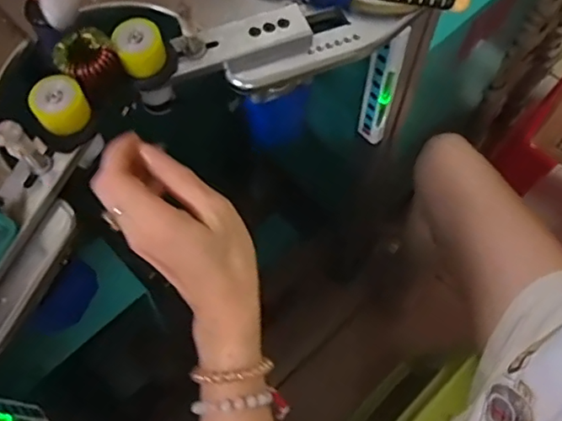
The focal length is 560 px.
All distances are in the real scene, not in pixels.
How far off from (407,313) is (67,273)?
2.834 feet

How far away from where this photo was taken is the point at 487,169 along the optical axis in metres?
0.704

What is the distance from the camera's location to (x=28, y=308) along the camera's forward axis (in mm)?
418

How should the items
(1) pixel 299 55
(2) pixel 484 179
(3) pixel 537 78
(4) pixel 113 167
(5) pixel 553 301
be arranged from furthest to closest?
(3) pixel 537 78 > (2) pixel 484 179 > (5) pixel 553 301 > (1) pixel 299 55 > (4) pixel 113 167

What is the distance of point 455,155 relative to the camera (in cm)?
71.8

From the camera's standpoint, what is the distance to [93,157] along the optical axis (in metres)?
0.456

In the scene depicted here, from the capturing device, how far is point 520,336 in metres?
0.602

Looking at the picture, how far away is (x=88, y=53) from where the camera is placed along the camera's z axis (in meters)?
0.413

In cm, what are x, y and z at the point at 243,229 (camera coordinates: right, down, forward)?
(-2.5, 1.3, 37.3)

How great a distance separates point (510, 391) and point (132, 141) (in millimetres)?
337

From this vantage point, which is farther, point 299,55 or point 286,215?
point 286,215

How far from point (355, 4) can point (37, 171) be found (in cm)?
28.9

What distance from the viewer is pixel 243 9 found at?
1.645 ft

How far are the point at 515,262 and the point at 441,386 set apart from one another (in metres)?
0.206

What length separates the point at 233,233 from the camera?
1.201ft

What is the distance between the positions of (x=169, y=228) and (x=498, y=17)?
0.629 m

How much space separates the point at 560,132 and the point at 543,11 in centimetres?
16.8

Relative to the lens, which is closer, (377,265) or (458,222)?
(458,222)

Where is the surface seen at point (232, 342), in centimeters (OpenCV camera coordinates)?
(-3.1, 8.5, 35.8)

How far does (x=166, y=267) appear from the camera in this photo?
36.2cm

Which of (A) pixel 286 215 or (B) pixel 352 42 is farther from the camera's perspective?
(A) pixel 286 215

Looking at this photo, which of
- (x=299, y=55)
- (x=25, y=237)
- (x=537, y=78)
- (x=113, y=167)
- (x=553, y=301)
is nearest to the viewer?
(x=113, y=167)

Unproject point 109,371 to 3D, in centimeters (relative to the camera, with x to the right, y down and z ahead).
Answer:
(-30.9, 29.0, 100.3)
